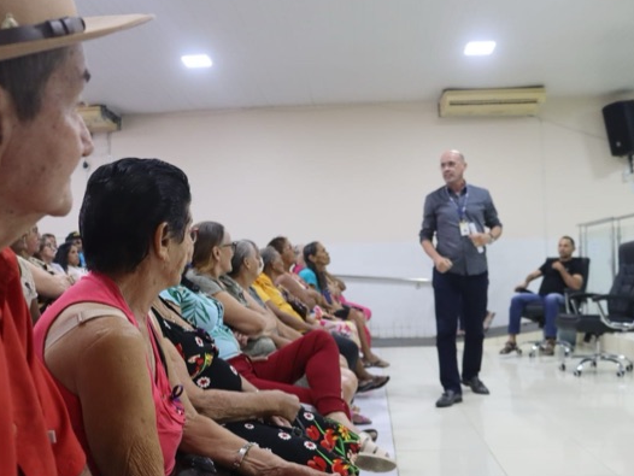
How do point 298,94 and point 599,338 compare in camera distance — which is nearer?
point 599,338

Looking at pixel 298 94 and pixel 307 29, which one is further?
pixel 298 94

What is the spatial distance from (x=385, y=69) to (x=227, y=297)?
455 centimetres

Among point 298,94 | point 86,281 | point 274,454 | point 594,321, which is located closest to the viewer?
point 86,281

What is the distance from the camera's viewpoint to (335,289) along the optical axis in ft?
20.0

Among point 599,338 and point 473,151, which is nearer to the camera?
point 599,338

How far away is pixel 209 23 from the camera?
508 cm

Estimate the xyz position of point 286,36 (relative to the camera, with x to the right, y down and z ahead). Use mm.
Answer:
(-281, -1839, 5398)

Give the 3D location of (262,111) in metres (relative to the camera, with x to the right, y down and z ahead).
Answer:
(-0.73, -1.67, 7.81)

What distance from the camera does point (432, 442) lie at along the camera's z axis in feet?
9.77

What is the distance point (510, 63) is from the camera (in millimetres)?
6278

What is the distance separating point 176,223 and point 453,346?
2.84m

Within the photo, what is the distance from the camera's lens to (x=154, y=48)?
221 inches

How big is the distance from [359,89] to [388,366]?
344cm

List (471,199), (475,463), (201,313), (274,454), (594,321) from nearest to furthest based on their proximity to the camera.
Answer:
1. (274,454)
2. (201,313)
3. (475,463)
4. (471,199)
5. (594,321)

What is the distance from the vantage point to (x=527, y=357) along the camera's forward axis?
573 centimetres

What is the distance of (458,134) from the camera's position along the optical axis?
7611mm

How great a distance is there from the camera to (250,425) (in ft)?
5.28

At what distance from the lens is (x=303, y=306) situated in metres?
4.14

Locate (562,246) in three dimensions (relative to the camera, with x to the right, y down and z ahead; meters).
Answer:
(2.66, 0.09, 6.46)

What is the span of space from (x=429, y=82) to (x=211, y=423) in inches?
241

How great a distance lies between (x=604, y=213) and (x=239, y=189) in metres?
4.66

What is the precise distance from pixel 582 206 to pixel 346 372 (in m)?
5.72
